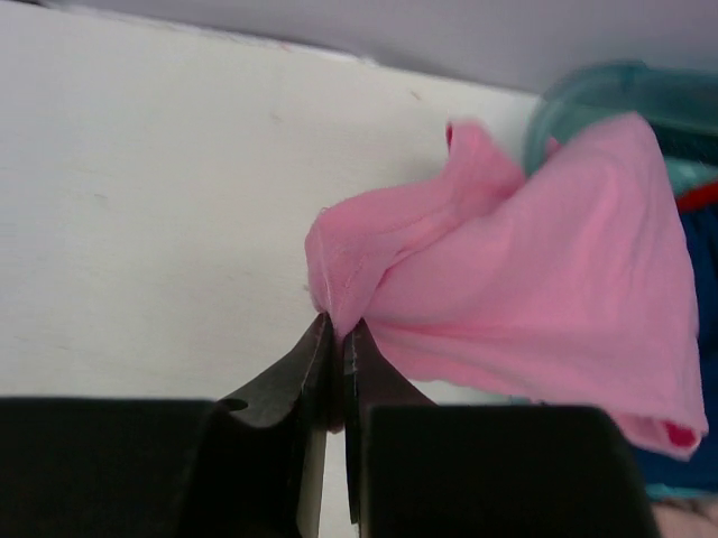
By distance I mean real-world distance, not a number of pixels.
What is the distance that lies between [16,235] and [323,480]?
1.441 feet

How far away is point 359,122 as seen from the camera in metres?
0.404

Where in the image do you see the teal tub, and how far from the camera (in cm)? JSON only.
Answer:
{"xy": [606, 84], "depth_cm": 36.4}

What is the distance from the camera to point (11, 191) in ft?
1.285

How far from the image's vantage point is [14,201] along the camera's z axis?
391mm

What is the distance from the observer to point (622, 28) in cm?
32.8

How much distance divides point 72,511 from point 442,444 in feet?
0.086

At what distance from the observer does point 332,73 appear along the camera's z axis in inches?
16.00

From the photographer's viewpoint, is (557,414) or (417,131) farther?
(417,131)

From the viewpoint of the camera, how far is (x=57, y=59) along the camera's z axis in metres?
0.400

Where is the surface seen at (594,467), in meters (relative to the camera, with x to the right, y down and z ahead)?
(0.017, 0.014, 0.032)

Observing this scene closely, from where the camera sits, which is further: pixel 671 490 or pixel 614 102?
pixel 614 102

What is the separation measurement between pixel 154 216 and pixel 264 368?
0.552ft

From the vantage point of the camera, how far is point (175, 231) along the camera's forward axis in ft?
1.290

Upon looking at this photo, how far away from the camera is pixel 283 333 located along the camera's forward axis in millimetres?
391

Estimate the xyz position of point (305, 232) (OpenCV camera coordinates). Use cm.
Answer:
(-4.8, -3.9, 39.6)

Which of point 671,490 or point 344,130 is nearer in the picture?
point 671,490

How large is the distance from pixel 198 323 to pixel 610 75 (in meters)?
0.404

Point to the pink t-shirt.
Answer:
[539,258]
